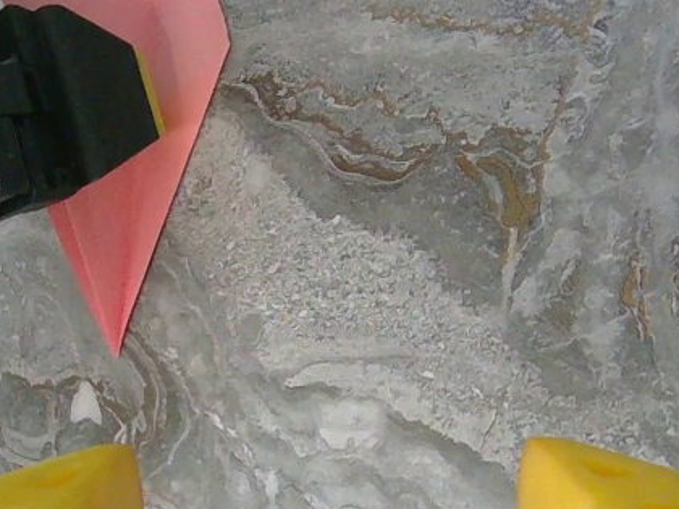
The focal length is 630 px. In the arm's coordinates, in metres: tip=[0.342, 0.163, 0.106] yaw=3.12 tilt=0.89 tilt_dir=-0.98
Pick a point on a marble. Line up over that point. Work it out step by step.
Marble: at (510, 196)
Where the gripper would land: (529, 433)
Offset right in the picture ≈ 0.002 m
Offset up in the picture ≈ 0.064 m
Picture right, in the arm's axes = (cos(yaw), sin(yaw)) = (cos(3.12), sin(3.12)) = (-1.000, 0.022)
Picture up, in the arm's axes = (-sin(yaw), cos(yaw)) = (-0.022, -1.000)
Move = offset right × picture right + offset up × picture up = 0.002 × (-1.000, 0.022) + 0.064 × (-0.022, -1.000) = (-0.003, -0.064) m
Target = tip + move = (0.342, 0.163) + (-0.003, -0.064) = (0.339, 0.099) m
Distance to move = √((-0.003)² + (-0.064)²) = 0.064 m
Lined up already (within 0.02 m)? 0.064 ≥ 0.02, so no
